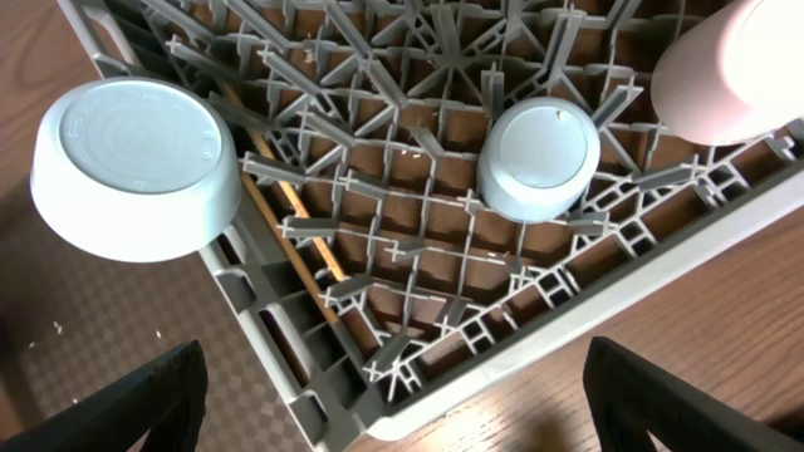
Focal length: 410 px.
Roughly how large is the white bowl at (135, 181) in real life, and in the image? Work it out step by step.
Actual span ≈ 11.2 cm
Edge pixels: (135, 78), (135, 261)
Apparent span = 261 − 78 = 183 px
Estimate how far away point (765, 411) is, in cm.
27.6
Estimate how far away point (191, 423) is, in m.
0.085
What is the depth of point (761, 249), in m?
0.276
